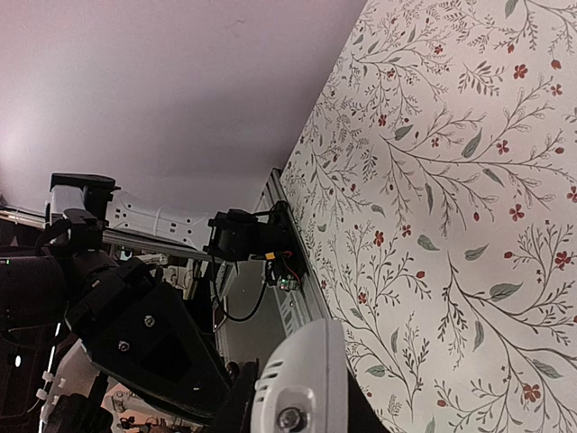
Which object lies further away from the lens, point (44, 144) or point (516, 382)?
point (44, 144)
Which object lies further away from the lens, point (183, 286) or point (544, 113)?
point (183, 286)
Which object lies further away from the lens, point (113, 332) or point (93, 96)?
point (93, 96)
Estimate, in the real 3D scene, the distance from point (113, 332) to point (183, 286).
133.4 centimeters
